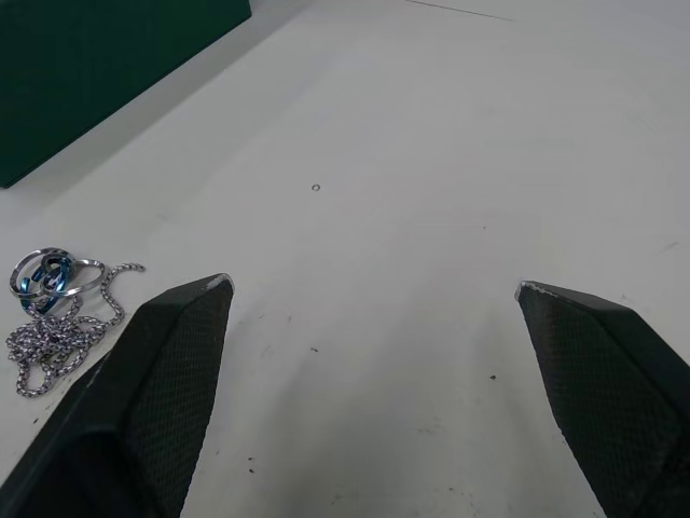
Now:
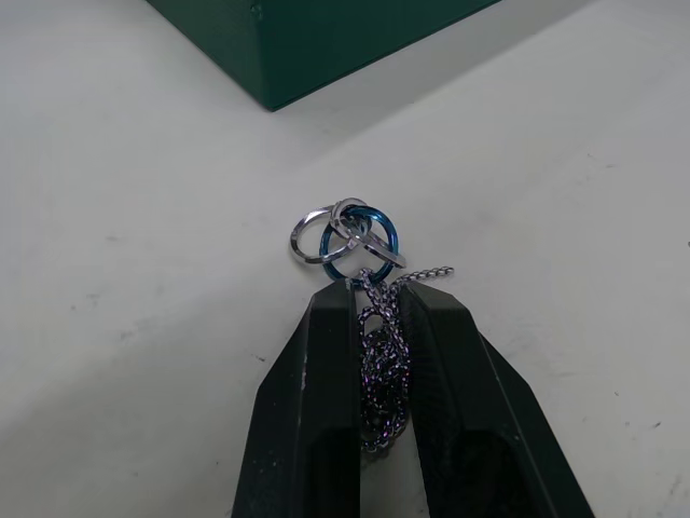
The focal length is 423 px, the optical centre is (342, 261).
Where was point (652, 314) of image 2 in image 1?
[264, 260]
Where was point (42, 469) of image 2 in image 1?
out of view
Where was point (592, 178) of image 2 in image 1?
[242, 179]
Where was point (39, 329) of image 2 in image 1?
out of view
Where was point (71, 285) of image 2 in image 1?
out of view
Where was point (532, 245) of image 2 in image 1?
[187, 240]
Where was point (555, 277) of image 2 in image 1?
[199, 257]
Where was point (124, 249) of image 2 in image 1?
out of view
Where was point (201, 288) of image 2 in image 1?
out of view
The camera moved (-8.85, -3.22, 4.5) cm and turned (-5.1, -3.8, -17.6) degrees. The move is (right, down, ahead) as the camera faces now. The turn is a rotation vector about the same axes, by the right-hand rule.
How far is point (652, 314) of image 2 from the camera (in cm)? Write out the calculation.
Same point in image 1: (264, 260)
Lens distortion: small
Corrected for the turn = (264, 260) rotated by (5.1, 3.8, 17.6) degrees = (302, 204)
Disparity in x = 302 - 652 = -350 px
Pixels from centre = 302 - 342 = -40 px
Depth = (focal length × move right - pixels from centre × move ahead) / disparity = (423 × (-8.85) - (-40) × 4.5) / (-350) = (-3743.55 - (-180)) / (-350) = -3563.55 / (-350) = 10.2 cm
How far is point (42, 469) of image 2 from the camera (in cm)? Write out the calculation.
Same point in image 1: out of view, so can't triangulate
Depth ≈ 7.6 cm
